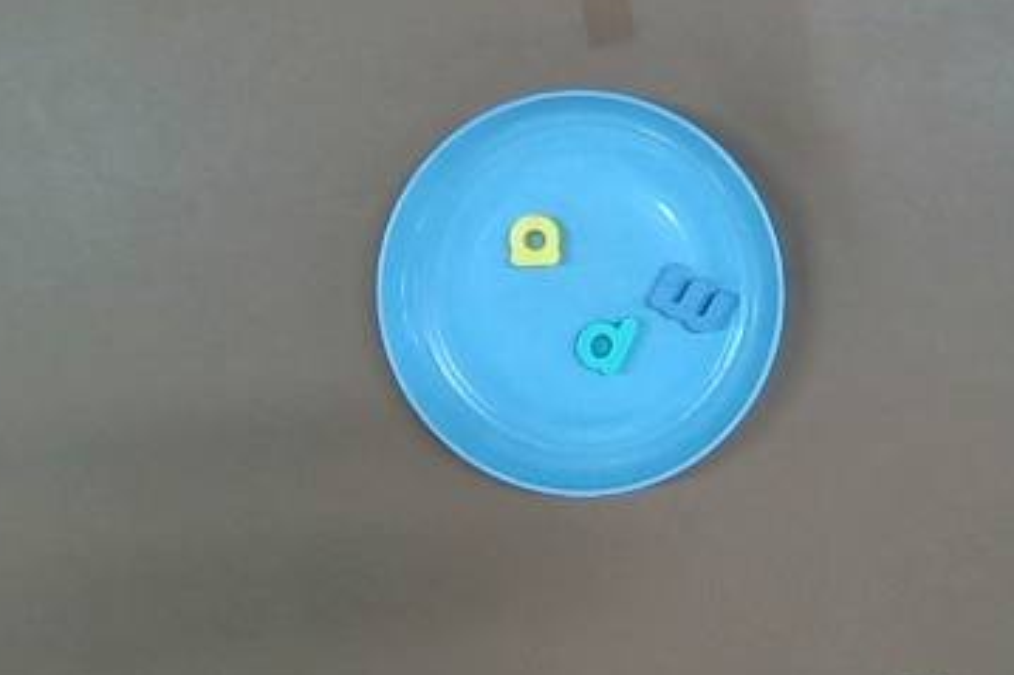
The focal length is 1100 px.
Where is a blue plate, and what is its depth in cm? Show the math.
Position in the image: (580, 382)
Edges: (379, 293), (783, 293)
Span in pixels = 783 - 379 = 404 px
Actual span ~ 19.7 cm
Depth = focal length * actual span / span in pixels = 1100 * 19.7 / 404 = 53.6 cm
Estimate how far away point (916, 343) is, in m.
0.551
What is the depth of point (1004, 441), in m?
0.553
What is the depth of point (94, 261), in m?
0.561
